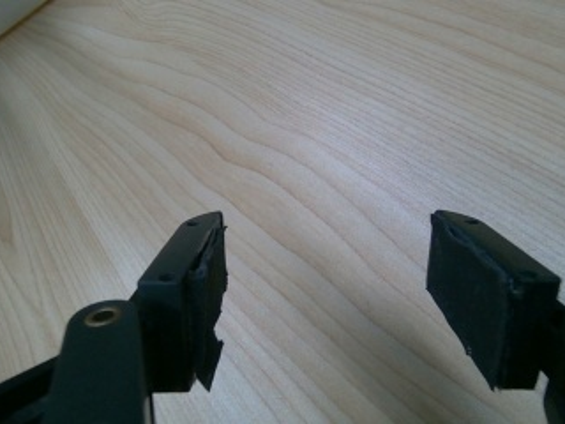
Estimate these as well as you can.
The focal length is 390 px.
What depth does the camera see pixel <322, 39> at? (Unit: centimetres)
about 20.3 cm

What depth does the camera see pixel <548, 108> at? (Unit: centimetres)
about 14.7 cm

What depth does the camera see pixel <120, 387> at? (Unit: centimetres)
about 5.1 cm

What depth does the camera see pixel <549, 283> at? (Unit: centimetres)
about 6.3 cm

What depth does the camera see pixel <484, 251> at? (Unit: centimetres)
about 7.4 cm

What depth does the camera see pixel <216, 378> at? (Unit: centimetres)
about 13.7 cm

